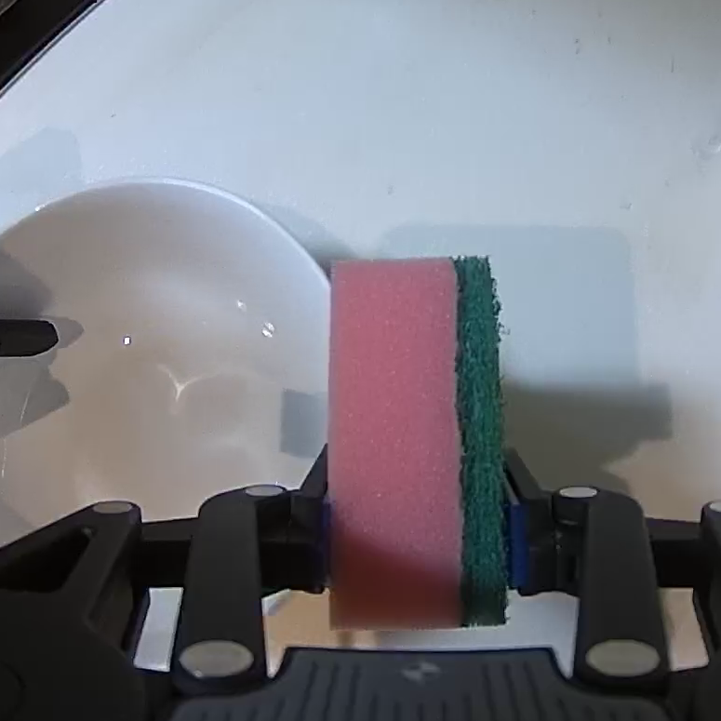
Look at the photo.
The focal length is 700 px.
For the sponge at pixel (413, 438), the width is 0.027 m.
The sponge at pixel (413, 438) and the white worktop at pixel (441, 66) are 0.256 m apart.
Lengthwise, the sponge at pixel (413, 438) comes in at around 0.059 m.
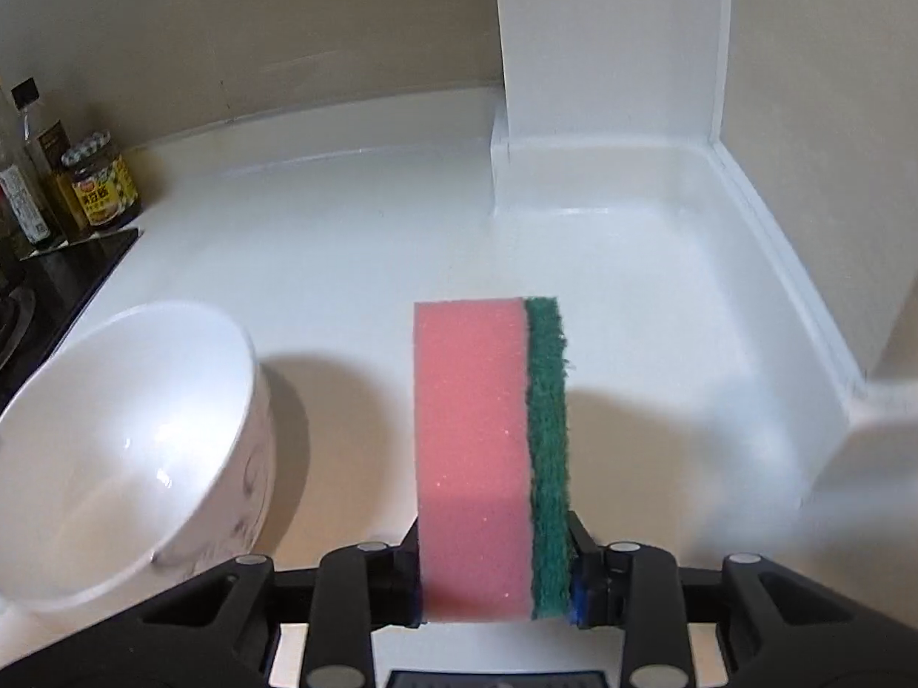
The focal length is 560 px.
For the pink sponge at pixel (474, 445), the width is 0.028 m.
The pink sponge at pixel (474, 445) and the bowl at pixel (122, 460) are 0.243 m apart.
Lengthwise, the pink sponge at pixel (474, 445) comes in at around 0.063 m.
